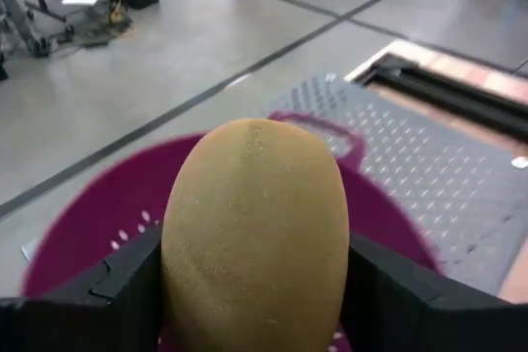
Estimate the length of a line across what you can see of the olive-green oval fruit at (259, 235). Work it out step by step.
Physical size ~ 4.9 cm
Edge pixels: (162, 235), (348, 235)
Apparent size = 348 - 162 = 186 px
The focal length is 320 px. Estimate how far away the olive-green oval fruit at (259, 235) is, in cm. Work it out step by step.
Depth = focal length * physical size / apparent size = 320 * 4.9 / 186 = 8.4 cm
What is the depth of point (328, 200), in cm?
8.0
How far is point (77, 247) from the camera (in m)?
0.143
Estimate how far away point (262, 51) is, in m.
2.386
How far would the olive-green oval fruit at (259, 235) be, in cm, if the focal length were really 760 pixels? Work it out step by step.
Depth = focal length * physical size / apparent size = 760 * 4.9 / 186 = 20.0 cm
